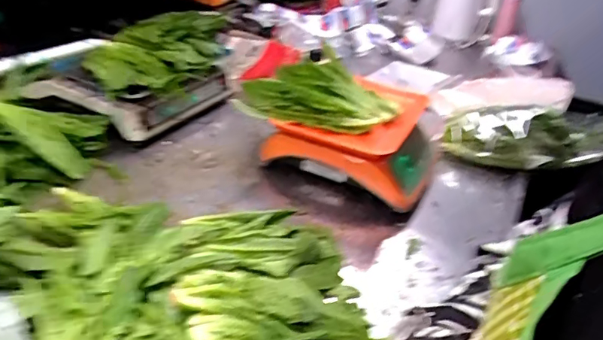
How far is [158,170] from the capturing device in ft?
2.94

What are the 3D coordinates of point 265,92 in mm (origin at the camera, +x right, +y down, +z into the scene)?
(-63, -135, 897)

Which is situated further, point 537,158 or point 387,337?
point 537,158

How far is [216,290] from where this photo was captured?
0.59 metres

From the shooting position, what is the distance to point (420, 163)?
0.94 m

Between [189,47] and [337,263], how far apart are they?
515 mm

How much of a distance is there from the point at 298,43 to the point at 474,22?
54.2cm

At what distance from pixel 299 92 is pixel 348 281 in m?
0.34

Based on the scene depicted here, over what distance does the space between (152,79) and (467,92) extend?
792 mm

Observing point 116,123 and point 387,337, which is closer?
point 387,337

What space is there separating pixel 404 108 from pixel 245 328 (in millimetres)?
522

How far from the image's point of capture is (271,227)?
0.74 meters

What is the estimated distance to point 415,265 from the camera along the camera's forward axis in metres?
0.77

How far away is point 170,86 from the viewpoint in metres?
0.92

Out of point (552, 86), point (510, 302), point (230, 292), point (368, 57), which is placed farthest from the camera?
point (368, 57)

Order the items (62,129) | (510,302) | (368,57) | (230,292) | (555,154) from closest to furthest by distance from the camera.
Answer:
(510,302)
(230,292)
(62,129)
(555,154)
(368,57)

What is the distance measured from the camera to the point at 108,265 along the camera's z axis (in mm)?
603

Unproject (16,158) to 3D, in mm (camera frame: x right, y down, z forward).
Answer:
(-433, -18, 777)

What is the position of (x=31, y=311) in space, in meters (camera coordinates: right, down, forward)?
(-0.266, 0.139, 0.502)

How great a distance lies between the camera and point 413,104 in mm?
933

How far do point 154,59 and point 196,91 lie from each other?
4.81 inches

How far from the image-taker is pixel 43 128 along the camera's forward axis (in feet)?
2.75

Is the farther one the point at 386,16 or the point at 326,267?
the point at 386,16
